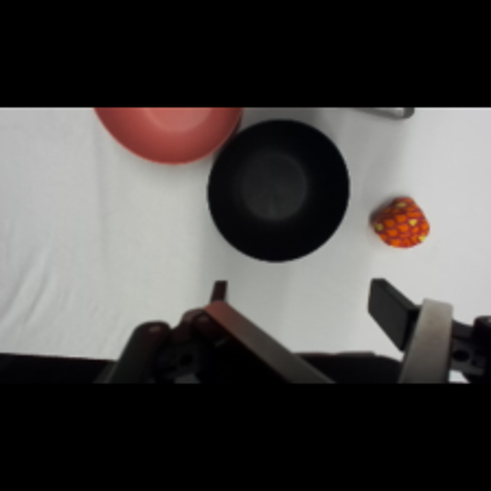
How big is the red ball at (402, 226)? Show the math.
Actual size ≈ 6.7 cm
Edge pixels: (386, 204), (416, 245)
Size in pixels = √((416 − 386)² + (245 − 204)²) = 51 px
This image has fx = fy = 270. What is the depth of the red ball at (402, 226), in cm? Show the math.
Distance = focal length × actual size ÷ size in pixels = 270 × 6.7 ÷ 51 = 35.5 cm
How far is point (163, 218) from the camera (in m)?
0.398
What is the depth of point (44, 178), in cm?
37.8
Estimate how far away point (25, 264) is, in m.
0.422
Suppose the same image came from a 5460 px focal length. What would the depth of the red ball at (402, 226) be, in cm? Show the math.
Distance = focal length × actual size ÷ size in pixels = 5460 × 6.7 ÷ 51 = 717.3 cm
